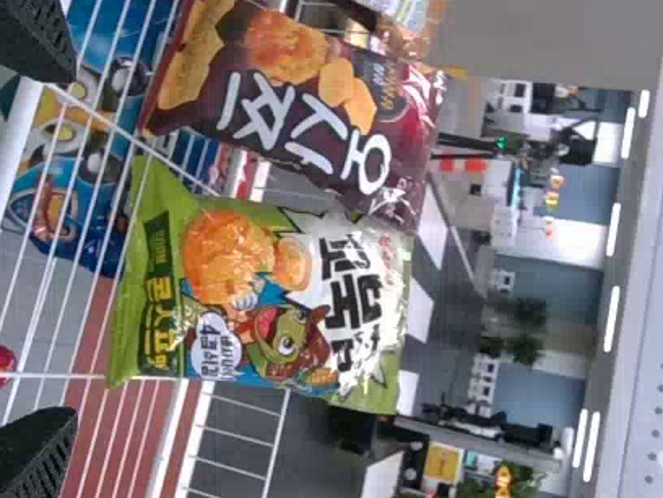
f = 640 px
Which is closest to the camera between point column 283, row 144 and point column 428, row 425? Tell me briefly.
It looks like point column 283, row 144 is nearer.

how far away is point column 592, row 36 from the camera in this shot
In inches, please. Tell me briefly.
Approximately 79.1 inches.

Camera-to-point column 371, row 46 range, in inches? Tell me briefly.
Point column 371, row 46 sits about 21.0 inches away.

